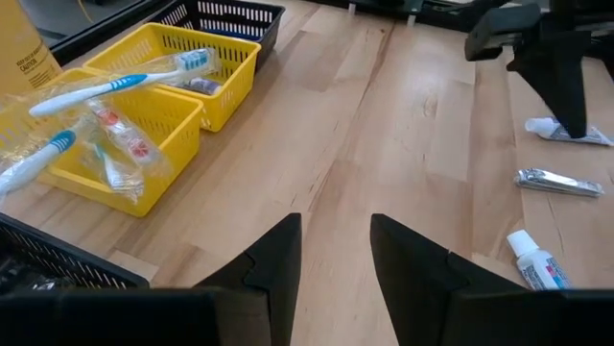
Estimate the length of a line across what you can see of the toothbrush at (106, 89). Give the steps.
True span: about 17.0 cm
Endpoints: (31, 115), (208, 55)
Span in pixels = sqrt((208 - 31)^2 + (115 - 55)^2) = 187 px
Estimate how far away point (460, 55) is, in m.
0.48
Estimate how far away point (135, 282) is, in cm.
18.0
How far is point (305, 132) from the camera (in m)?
0.35
